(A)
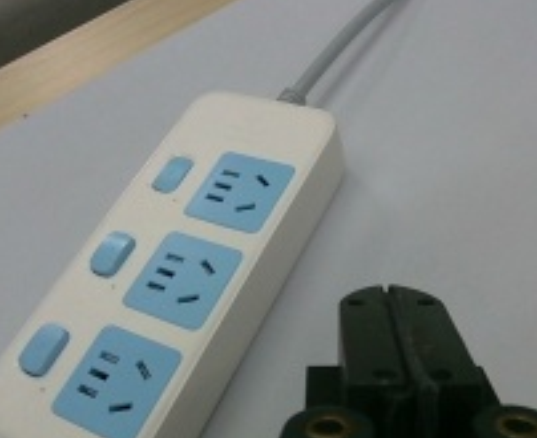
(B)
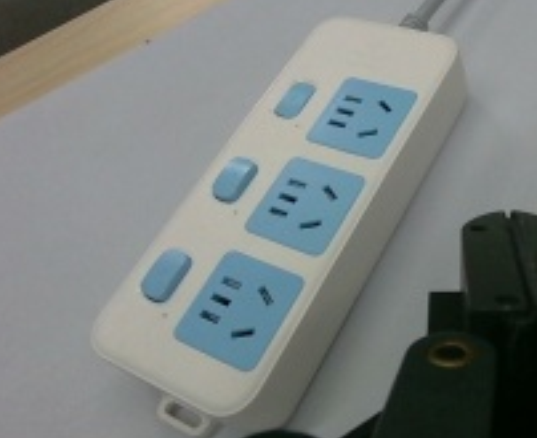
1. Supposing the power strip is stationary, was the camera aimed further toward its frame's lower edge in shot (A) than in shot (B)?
no
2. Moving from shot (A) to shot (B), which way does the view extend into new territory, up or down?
down
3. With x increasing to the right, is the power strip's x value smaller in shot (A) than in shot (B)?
yes
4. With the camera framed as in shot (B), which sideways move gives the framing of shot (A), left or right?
right
